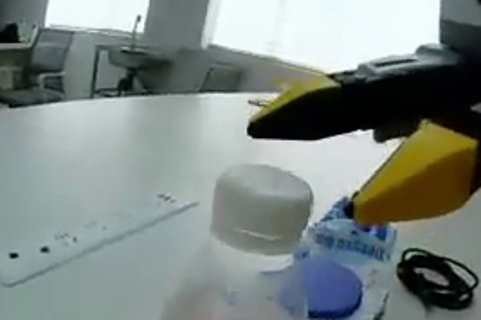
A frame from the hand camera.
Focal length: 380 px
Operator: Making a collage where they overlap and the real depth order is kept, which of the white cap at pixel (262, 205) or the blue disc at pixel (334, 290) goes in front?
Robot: The white cap
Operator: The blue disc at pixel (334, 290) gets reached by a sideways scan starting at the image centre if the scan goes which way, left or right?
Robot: Right
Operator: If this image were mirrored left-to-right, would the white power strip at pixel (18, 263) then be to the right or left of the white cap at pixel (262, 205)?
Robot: Right
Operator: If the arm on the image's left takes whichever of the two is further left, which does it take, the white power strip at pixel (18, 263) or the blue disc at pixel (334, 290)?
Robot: The white power strip
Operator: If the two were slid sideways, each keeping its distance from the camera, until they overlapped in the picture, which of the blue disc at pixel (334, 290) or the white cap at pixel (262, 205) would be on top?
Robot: The white cap
